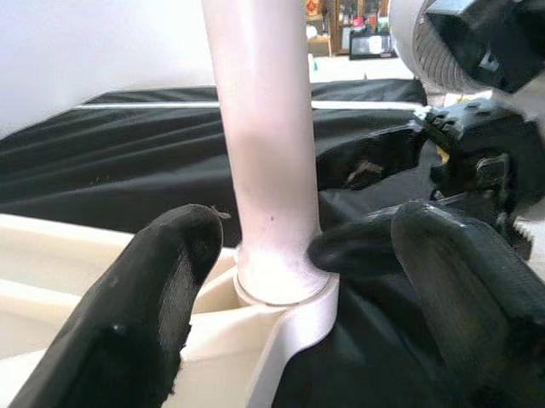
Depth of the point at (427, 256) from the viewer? About 8.0 cm.
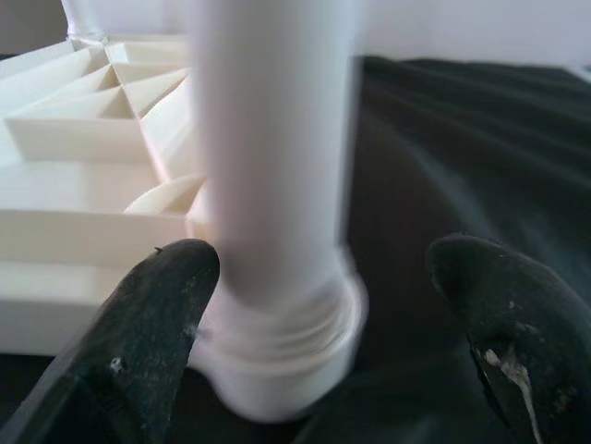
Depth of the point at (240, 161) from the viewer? About 8.4 cm.
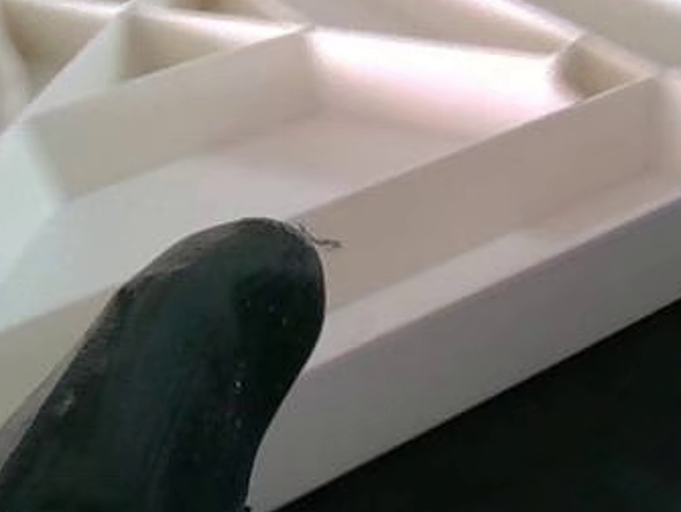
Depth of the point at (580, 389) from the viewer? About 18.9 cm.
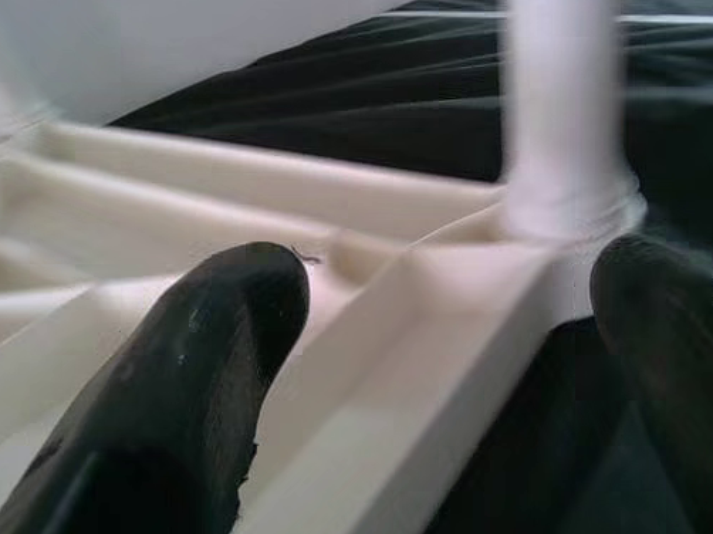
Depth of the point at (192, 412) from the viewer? About 6.3 cm.
